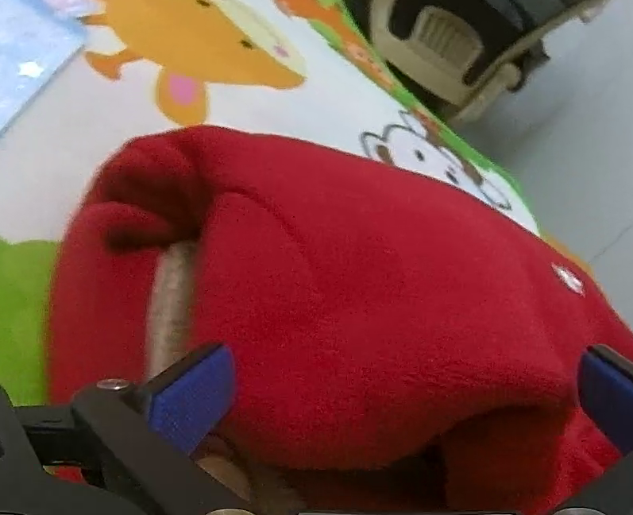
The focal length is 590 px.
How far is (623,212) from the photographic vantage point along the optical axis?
3.682 ft

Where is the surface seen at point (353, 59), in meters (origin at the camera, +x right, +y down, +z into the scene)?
(0.046, -0.268, 0.779)

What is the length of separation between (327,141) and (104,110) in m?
0.20

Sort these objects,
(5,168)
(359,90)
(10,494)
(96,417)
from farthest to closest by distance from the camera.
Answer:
1. (359,90)
2. (5,168)
3. (96,417)
4. (10,494)

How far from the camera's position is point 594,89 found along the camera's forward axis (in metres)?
1.38

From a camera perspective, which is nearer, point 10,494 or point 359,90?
point 10,494

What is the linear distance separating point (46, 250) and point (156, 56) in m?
0.21

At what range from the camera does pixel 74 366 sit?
19.0cm

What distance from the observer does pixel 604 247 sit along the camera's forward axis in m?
1.14

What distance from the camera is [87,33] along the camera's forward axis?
35.0 cm

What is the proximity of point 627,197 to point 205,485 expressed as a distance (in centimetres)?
126.2

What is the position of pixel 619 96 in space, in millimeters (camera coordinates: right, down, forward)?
(734, -389, 1280)

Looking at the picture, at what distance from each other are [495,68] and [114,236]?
1.30 metres

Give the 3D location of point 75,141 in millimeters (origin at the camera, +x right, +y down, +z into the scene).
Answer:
(-127, -58, 290)

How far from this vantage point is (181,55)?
1.371ft

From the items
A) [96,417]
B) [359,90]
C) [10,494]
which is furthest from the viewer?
[359,90]

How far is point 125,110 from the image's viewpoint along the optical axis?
33.5cm

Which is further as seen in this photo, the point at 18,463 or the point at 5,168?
the point at 5,168

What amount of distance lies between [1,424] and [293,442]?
3.03 inches

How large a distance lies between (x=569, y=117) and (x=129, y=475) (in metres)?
1.57

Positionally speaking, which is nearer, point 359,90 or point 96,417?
point 96,417

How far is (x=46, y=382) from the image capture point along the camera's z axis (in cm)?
19.4

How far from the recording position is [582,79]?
4.741 ft
